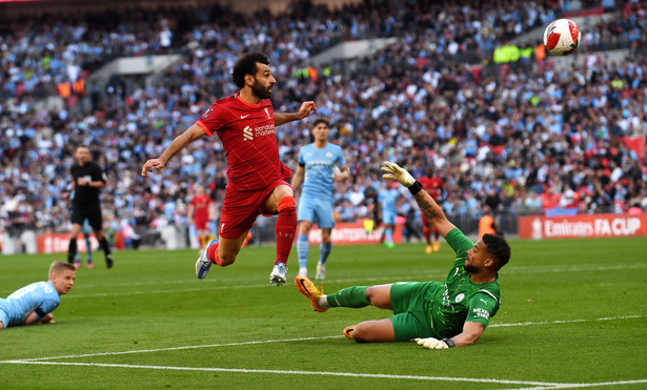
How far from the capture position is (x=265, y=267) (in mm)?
21859

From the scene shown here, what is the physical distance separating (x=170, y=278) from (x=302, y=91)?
27.8 m

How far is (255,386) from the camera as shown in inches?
252

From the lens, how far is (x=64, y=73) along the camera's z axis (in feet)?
177

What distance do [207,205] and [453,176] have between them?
1130 cm

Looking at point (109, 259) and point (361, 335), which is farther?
point (109, 259)

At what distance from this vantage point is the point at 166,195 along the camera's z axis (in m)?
43.7

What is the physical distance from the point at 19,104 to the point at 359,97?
800 inches

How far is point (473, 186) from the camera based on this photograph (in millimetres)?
36656

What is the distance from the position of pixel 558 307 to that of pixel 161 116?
1556 inches

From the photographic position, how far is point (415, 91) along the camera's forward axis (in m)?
42.6

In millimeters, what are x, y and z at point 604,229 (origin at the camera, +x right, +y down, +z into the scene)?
(9495, 1174, 32688)

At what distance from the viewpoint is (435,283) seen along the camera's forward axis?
27.3 ft

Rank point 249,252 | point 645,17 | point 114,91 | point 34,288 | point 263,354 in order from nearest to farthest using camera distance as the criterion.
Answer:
point 263,354 < point 34,288 < point 249,252 < point 645,17 < point 114,91

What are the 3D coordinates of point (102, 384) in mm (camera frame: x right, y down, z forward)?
(-1533, 1314, 6711)

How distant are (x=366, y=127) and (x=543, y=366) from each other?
35.8 metres

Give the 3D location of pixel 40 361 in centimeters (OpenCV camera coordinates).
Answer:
(-236, 139, 808)

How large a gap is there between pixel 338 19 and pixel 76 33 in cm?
1597

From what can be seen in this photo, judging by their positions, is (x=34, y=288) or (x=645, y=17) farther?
(x=645, y=17)

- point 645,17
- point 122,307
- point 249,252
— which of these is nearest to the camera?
point 122,307

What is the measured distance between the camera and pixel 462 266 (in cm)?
812

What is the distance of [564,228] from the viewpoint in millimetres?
33719

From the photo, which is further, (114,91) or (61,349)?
(114,91)
